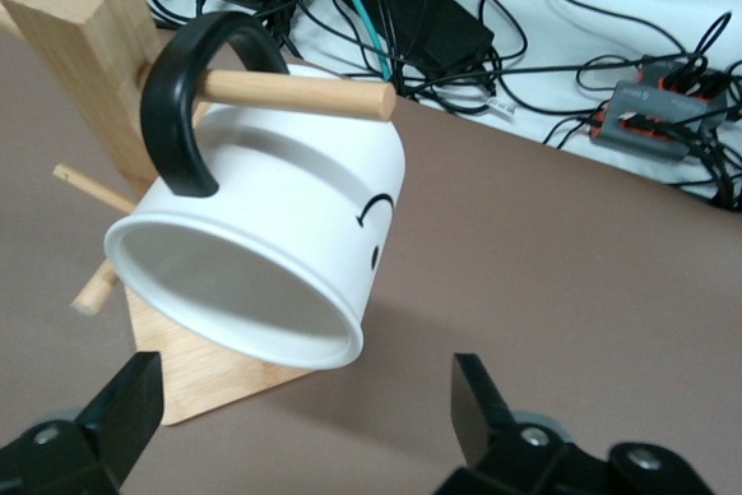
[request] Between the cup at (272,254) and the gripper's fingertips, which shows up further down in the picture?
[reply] The gripper's fingertips.
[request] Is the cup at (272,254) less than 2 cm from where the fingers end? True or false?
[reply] False.
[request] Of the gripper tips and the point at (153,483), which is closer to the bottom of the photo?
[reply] The point at (153,483).
